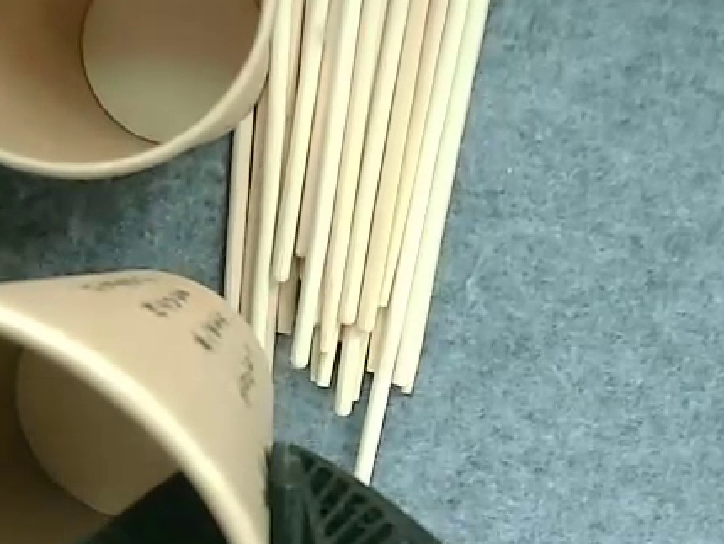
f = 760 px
Q: How far does the camera sit from the wooden chopsticks located at 356,174 (cm)?
A: 22.1 centimeters
Q: how far away is the point at 669,403 from the camera in this shot
I need it in cm.
A: 25.3 centimeters
Q: the point at 445,253 or the point at 101,174 nearer to camera
A: the point at 101,174
